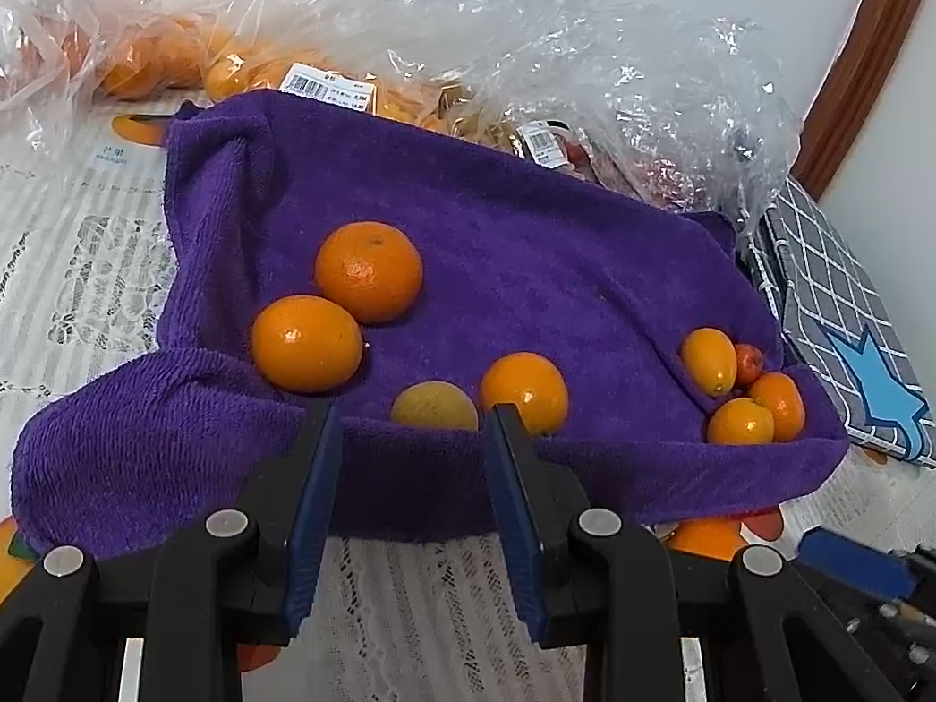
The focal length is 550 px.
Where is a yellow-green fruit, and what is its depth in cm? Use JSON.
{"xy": [432, 402], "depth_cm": 17.0}
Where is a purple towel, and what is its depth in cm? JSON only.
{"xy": [542, 261], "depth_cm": 31.1}
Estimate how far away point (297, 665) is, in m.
0.114
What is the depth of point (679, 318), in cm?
32.0
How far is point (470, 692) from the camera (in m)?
0.122
